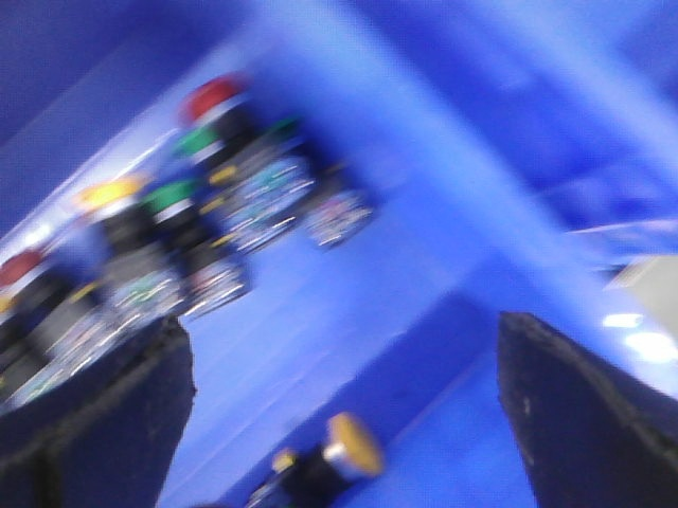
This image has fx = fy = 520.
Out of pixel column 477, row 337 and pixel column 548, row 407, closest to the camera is pixel column 548, row 407.
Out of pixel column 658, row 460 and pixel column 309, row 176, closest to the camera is pixel column 658, row 460.
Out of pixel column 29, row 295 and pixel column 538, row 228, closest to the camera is pixel column 538, row 228.
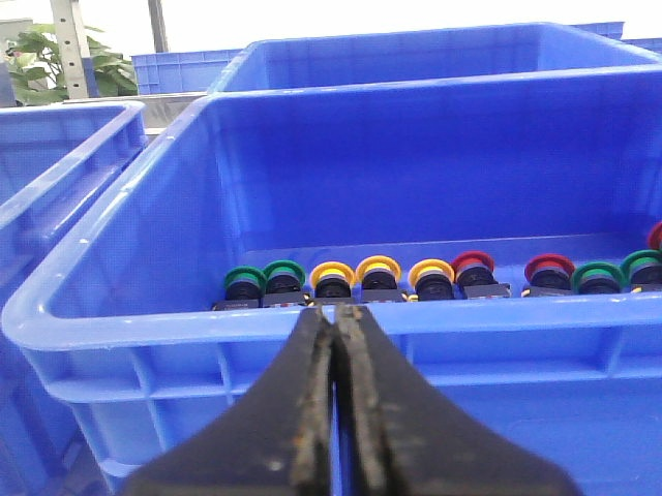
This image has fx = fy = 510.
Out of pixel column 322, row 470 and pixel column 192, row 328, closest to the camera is pixel column 322, row 470.
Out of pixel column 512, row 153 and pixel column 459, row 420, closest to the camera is pixel column 459, row 420.
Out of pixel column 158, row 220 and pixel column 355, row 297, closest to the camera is pixel column 158, row 220.
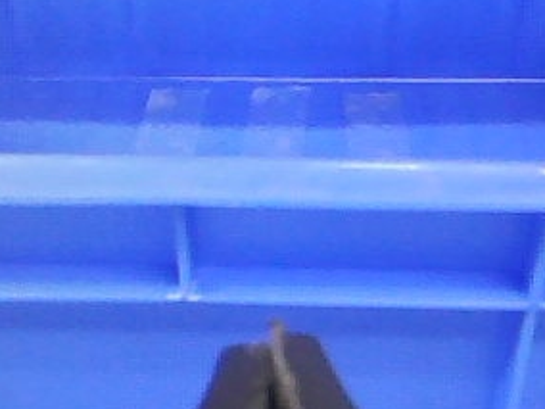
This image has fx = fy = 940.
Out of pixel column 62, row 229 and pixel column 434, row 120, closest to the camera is pixel column 62, row 229.
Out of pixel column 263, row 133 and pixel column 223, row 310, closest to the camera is pixel column 223, row 310.
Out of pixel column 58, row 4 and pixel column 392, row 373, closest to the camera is pixel column 392, row 373.
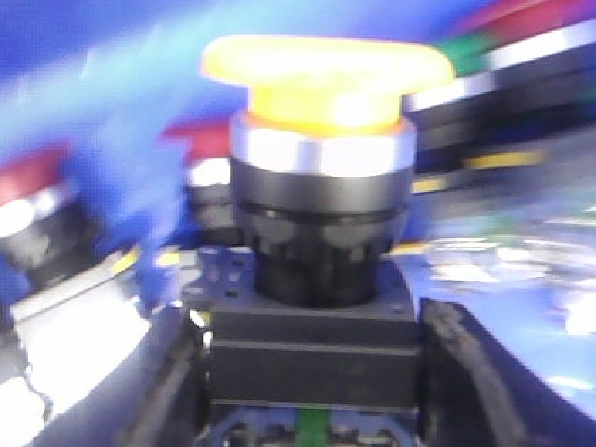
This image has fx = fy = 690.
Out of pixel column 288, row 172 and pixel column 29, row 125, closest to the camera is pixel column 288, row 172.
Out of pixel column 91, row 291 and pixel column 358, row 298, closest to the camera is pixel column 358, row 298.
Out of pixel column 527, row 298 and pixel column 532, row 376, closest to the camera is pixel column 532, row 376.
